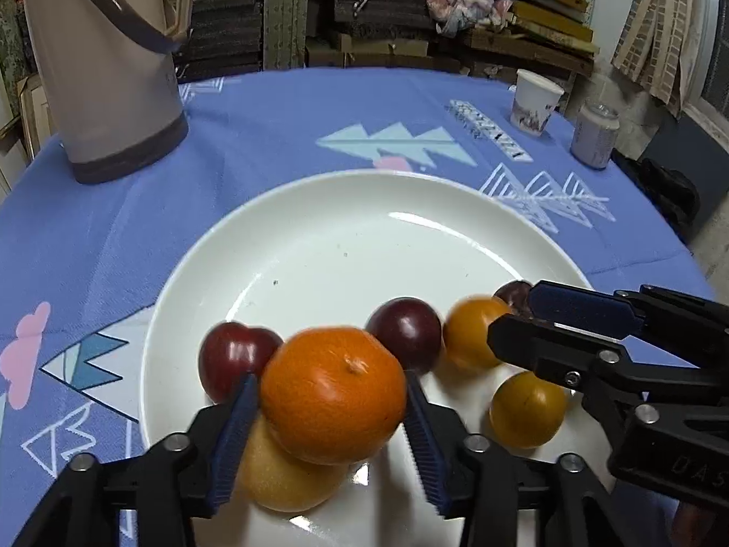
Viewed from the camera, which direction does the paper cup move if it trades places with the tangerine @ (331, 388): left or right?
Left.
If the paper cup were pushed toward the right edge of the photo, would it get horizontally farther from the tangerine @ (331, 388)?
Yes.
Someone says the tangerine @ (331, 388) is farther from the camera than the paper cup. Are they right?
No.
Assuming they are the same real size, which would fill more of this camera's frame, the paper cup or the tangerine @ (331, 388)?
The tangerine.
If the image is revealed gradually from the bottom up, which of the paper cup or the tangerine @ (331, 388) appears first?
The tangerine.
